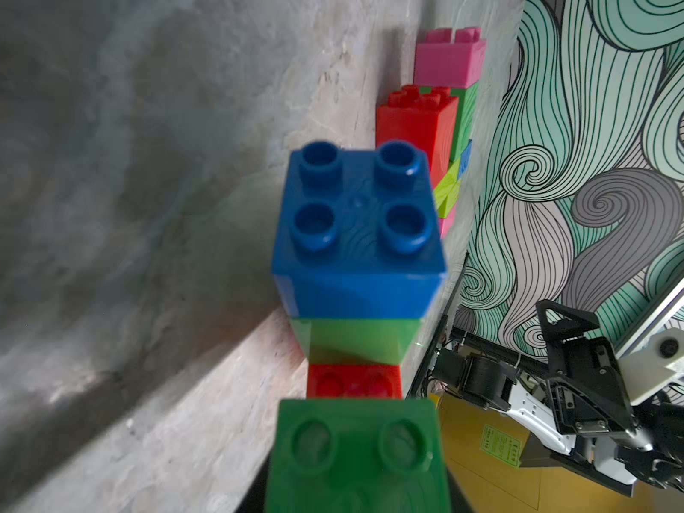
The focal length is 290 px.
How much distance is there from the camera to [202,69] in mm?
70

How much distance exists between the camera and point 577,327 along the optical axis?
0.373 m

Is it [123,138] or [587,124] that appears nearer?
[123,138]

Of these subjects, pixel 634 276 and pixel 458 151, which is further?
pixel 634 276

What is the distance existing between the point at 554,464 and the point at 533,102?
68.7 cm

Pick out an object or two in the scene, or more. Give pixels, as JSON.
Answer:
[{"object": "dark green brick", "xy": [359, 458]}]

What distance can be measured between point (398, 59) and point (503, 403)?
21.87 inches

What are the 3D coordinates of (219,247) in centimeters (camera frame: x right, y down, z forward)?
(-3.7, -0.2, 8.9)

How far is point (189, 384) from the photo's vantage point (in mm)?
92

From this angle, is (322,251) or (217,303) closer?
(322,251)

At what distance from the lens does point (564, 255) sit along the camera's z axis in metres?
0.646

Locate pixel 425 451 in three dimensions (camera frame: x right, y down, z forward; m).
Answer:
(0.015, 0.034, 0.052)

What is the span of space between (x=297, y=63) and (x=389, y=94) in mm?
71

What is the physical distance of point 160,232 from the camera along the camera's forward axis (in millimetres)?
72

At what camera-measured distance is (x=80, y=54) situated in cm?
5.3

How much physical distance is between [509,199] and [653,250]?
28.5 cm

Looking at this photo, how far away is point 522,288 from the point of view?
0.737m

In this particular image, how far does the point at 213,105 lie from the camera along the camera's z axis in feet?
0.245
